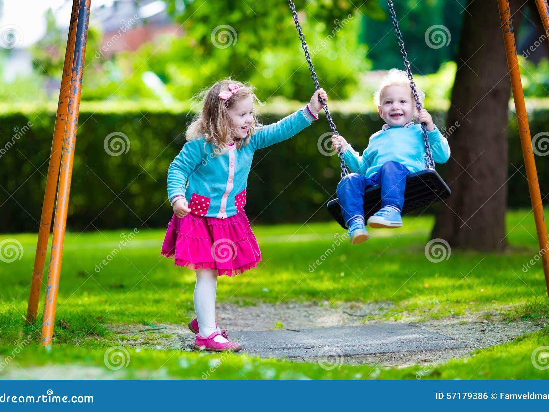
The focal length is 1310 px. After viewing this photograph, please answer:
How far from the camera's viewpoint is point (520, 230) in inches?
833

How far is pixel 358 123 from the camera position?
2561 centimetres

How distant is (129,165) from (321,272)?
10899 mm

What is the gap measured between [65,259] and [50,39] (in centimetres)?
800

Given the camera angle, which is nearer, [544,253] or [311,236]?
[544,253]

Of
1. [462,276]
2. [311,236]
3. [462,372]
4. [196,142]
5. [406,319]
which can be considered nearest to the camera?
[462,372]

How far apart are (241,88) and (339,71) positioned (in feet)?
121

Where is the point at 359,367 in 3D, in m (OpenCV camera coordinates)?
(0.46, 0.88, 7.09)

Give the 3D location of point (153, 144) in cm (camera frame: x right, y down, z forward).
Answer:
(-230, -116, 2476)

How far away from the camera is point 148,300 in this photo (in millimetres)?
11901

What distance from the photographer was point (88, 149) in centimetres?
2446

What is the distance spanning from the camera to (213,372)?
653 cm

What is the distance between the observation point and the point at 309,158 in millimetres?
25561

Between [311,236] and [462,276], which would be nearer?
[462,276]

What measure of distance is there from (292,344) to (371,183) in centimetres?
132

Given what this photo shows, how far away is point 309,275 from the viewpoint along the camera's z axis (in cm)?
1424

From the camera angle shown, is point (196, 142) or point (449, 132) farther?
point (449, 132)

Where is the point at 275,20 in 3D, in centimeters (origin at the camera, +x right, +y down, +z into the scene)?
(1, -260, 1836)

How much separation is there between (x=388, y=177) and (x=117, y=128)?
57.0 ft

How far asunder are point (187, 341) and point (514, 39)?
3.31m

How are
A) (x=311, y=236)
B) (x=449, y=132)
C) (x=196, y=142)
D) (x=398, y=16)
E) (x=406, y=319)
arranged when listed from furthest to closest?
(x=398, y=16), (x=311, y=236), (x=449, y=132), (x=406, y=319), (x=196, y=142)

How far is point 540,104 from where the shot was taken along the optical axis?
26.7 metres

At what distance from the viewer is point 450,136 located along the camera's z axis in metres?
16.1
